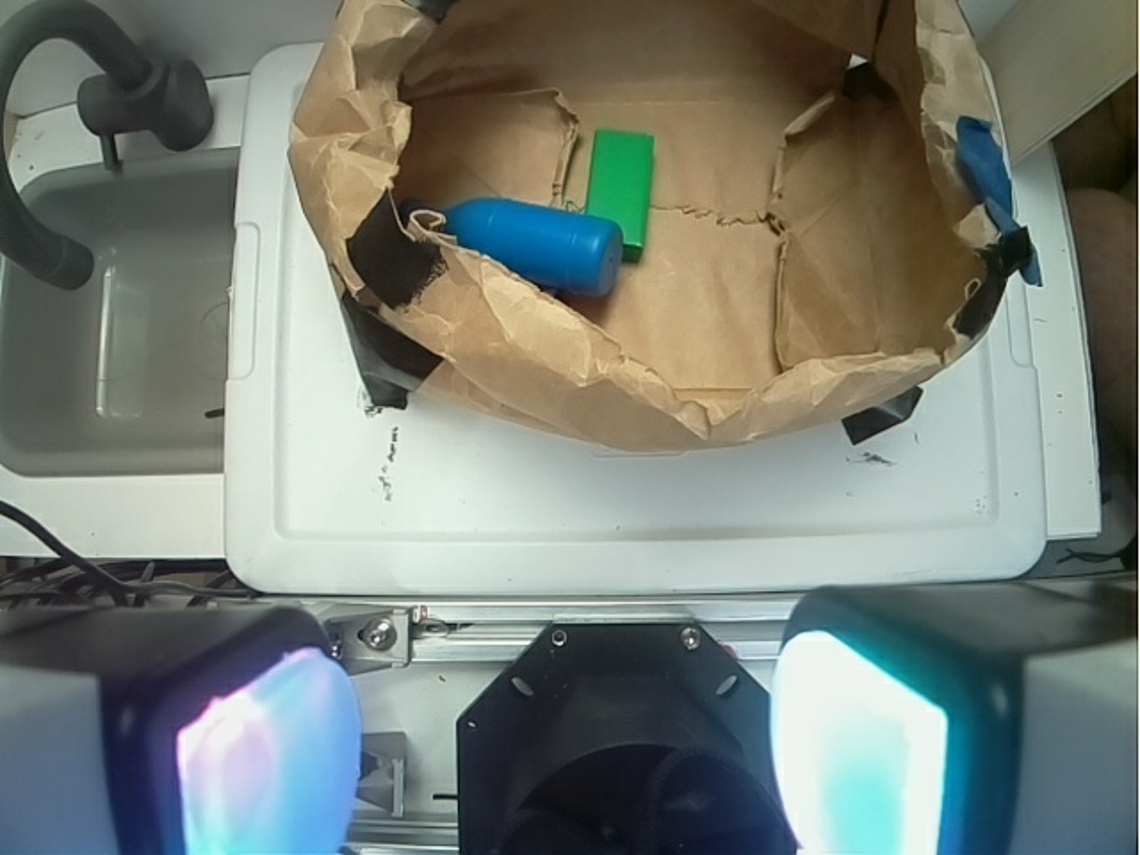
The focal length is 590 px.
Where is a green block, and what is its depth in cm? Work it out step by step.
Location: (622, 189)
Endpoints: (588, 192), (650, 199)
Apparent span = √((650 - 588)² + (199 - 192)²) = 62 px
Real span ≈ 3.0 cm
Depth = focal length × real span / apparent span = 590 × 3.0 / 62 = 28.5 cm
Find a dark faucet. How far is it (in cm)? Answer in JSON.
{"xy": [175, 105], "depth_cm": 30.6}
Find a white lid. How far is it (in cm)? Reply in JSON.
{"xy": [624, 508], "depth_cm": 28.5}
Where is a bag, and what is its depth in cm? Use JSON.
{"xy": [588, 366], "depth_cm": 16.8}
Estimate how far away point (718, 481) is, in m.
0.284
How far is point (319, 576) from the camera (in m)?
0.291
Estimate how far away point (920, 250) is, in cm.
27.3
